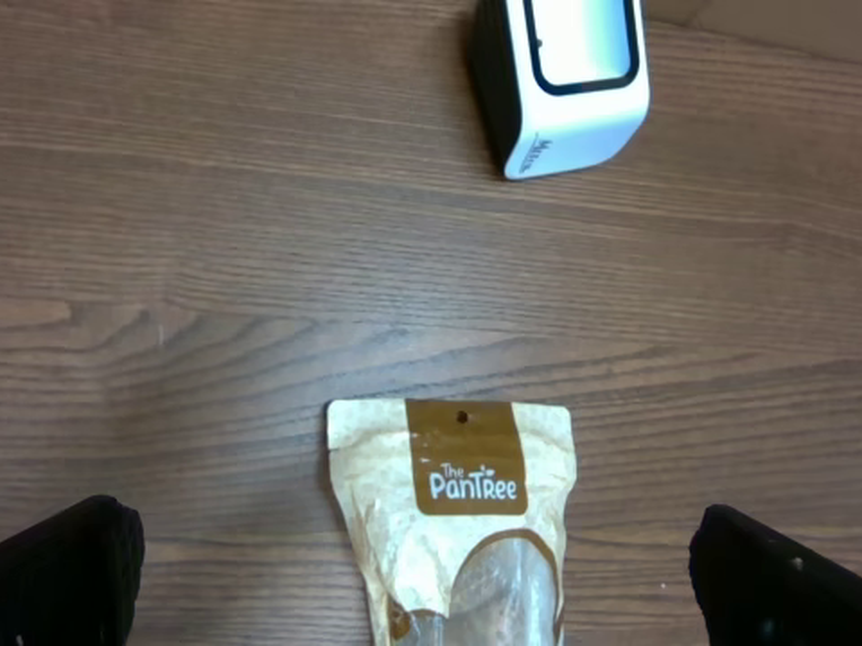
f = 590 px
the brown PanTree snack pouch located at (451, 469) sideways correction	right 21 mm
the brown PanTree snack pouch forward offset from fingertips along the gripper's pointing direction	178 mm
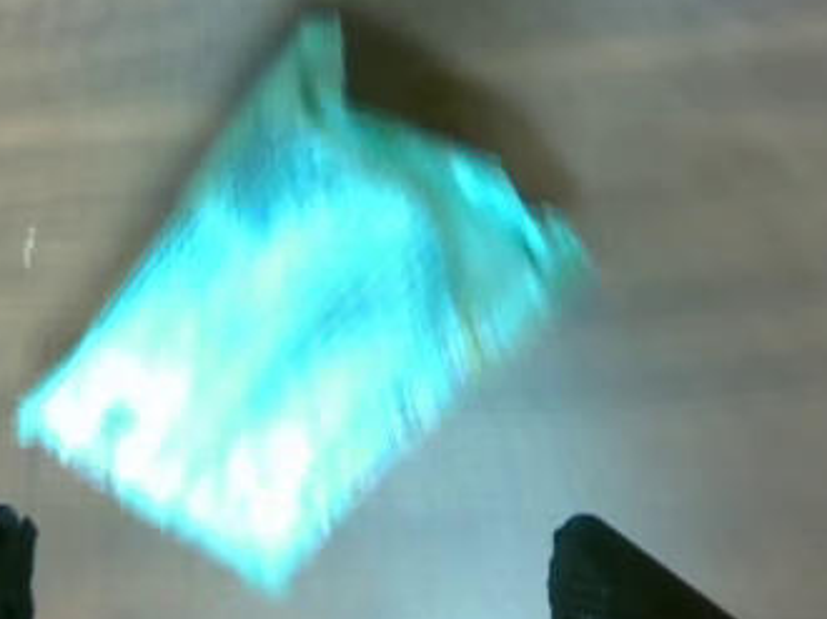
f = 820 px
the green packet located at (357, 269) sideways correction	right 8 mm
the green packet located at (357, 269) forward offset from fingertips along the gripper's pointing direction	67 mm
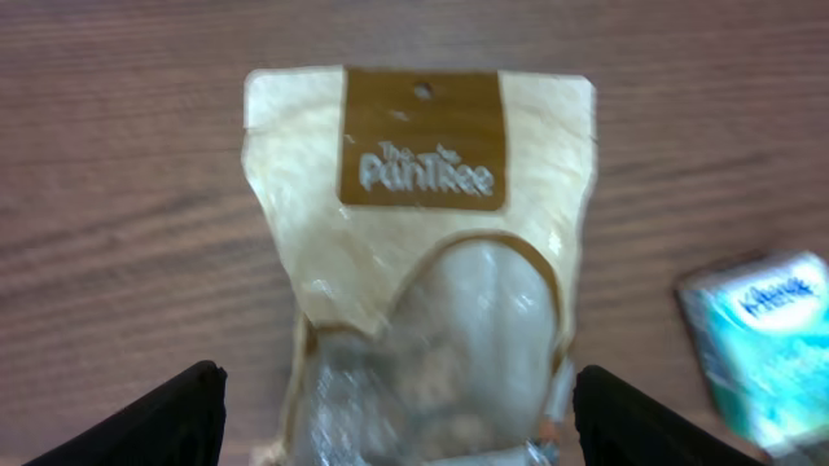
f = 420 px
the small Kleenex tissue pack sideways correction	right 142 mm
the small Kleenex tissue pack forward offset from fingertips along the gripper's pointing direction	73 mm
